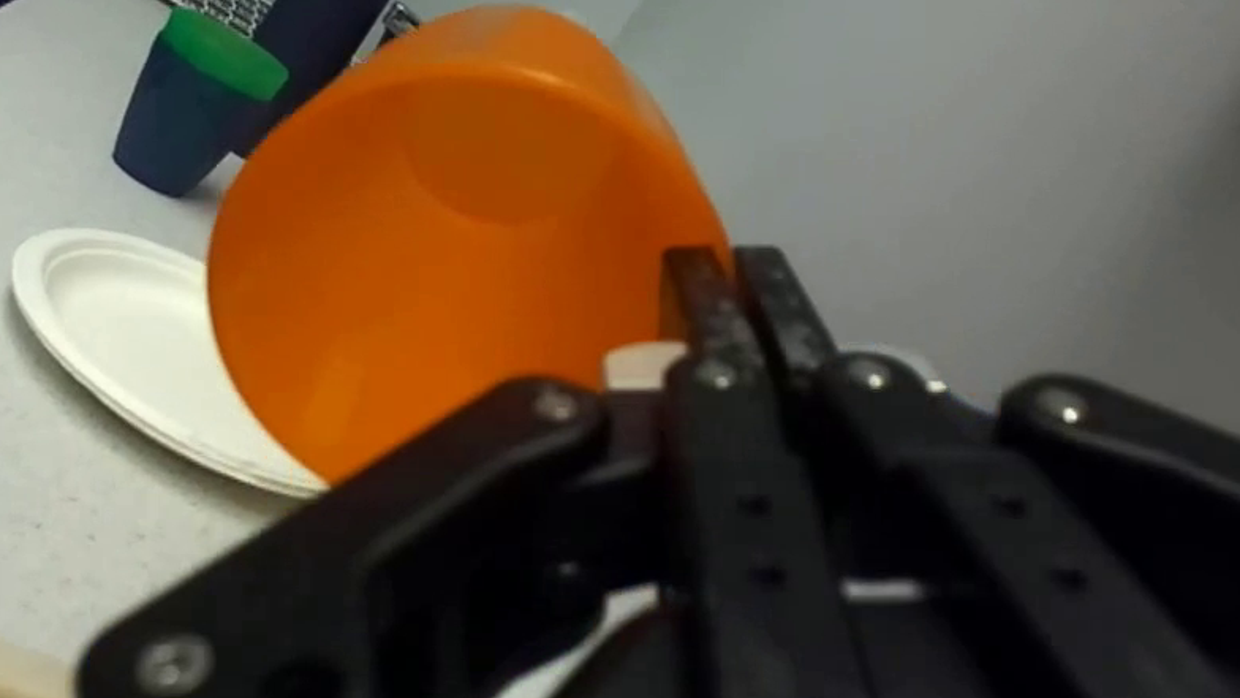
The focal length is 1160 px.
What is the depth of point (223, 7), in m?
1.373
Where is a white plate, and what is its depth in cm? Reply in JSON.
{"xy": [111, 293], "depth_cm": 51.8}
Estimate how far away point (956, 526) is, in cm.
9.4
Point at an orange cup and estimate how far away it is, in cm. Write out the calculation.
Pixel: (464, 277)
Endpoints: (223, 354), (668, 125)
Size in the image = √((668 - 223)² + (354 - 125)²) = 500 px
True size ≈ 7.7 cm
Distance = focal length · true size / size in the image = 1160 · 7.7 / 500 = 17.9 cm
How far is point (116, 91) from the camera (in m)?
0.826
